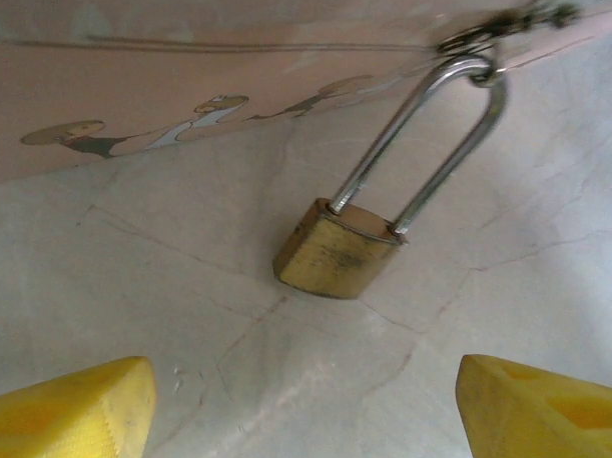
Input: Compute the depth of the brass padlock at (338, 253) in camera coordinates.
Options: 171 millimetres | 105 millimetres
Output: 105 millimetres
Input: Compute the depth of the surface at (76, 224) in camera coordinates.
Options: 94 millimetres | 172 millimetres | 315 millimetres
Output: 94 millimetres
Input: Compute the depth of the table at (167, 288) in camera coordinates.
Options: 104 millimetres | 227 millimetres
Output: 104 millimetres
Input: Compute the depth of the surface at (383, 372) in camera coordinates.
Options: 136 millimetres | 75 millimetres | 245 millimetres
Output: 136 millimetres
